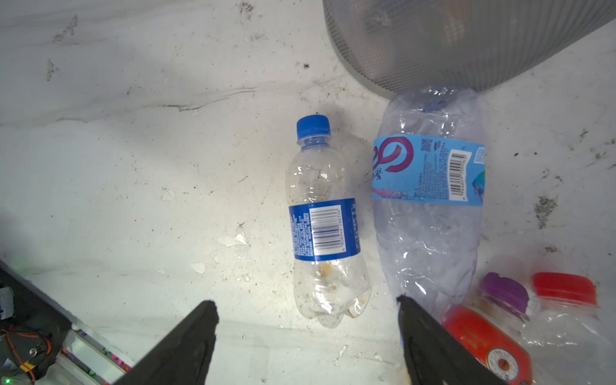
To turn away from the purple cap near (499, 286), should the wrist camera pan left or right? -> left
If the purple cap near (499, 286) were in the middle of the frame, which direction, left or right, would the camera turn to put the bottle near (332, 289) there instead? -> left
